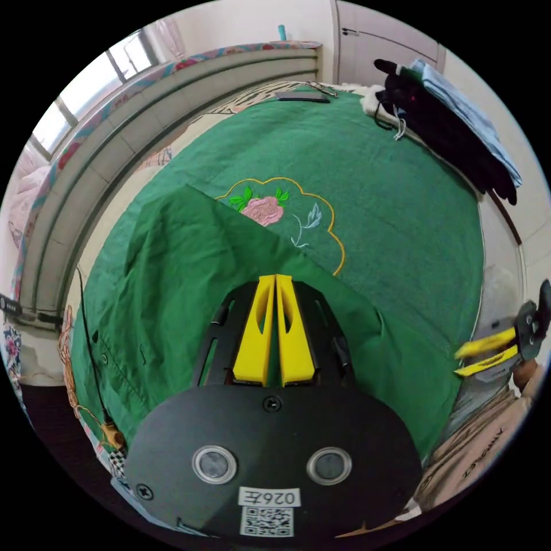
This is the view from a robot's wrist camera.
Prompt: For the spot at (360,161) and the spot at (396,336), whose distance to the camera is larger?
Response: The spot at (360,161).

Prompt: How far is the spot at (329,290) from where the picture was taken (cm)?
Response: 17.7 cm.

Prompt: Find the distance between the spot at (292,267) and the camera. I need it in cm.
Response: 19.0 cm.

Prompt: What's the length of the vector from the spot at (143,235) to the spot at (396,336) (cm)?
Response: 38.9 cm.

